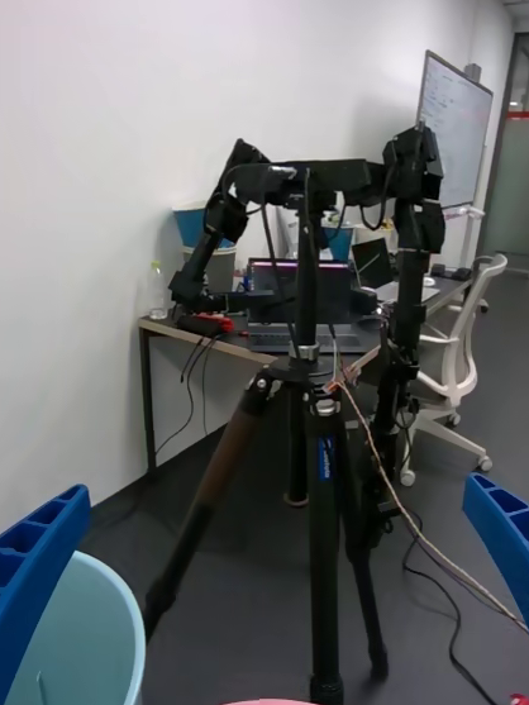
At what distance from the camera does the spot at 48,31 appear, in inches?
Roughly 51.6 in from the viewpoint.
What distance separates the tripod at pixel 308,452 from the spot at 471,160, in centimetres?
Close to 395.7 cm.
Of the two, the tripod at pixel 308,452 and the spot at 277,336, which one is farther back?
The spot at 277,336 is deeper.
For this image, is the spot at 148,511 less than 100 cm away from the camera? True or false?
false
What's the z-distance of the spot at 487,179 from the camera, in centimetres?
Roughly 603.2 cm from the viewpoint.
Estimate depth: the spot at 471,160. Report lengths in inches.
Roughly 154.4 in from the viewpoint.
